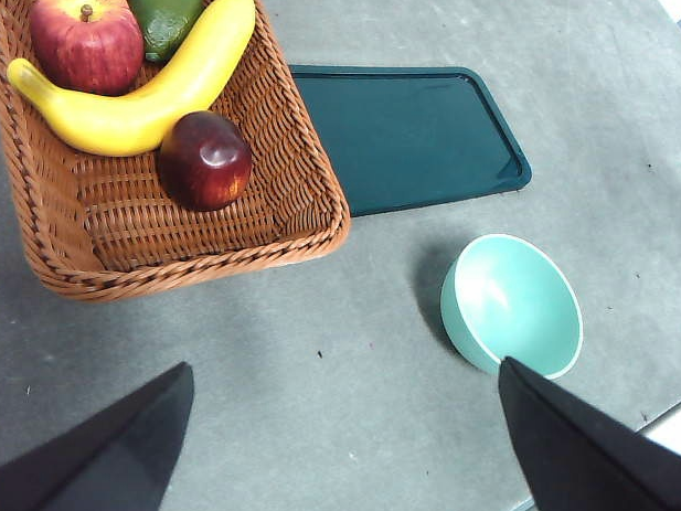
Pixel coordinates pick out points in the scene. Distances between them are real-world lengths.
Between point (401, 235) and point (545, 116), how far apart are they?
0.306m

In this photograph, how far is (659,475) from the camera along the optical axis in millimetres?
72

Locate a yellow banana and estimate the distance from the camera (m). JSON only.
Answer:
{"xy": [153, 93], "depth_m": 0.351}

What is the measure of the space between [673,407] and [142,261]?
1.653 feet

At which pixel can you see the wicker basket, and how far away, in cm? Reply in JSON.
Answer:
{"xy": [309, 176], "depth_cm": 37.0}

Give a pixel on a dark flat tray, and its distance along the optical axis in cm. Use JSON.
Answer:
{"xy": [412, 132], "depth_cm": 50.8}

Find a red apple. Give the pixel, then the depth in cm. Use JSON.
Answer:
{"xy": [87, 38], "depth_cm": 32.1}

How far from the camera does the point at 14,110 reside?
0.295m

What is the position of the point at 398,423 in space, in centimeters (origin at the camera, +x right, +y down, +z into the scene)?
(4.3, 12.3, 36.8)

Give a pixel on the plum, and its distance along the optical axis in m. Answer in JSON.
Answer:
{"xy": [204, 158], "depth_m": 0.325}

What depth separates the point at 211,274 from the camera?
30.1 centimetres

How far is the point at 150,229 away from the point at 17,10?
174 millimetres

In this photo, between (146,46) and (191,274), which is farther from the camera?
(146,46)

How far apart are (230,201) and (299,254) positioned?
2.62 inches

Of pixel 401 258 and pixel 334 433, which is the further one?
pixel 401 258

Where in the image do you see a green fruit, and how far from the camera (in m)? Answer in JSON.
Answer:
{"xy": [169, 12], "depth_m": 0.377}

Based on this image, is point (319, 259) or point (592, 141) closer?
point (319, 259)

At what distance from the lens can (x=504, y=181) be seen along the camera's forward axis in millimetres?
530

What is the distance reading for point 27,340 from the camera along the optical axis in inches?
11.85

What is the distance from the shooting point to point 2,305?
304mm

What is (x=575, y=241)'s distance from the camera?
21.17 inches

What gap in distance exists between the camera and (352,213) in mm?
429

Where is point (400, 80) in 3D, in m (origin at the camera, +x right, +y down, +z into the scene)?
(0.064, -0.189, 0.538)
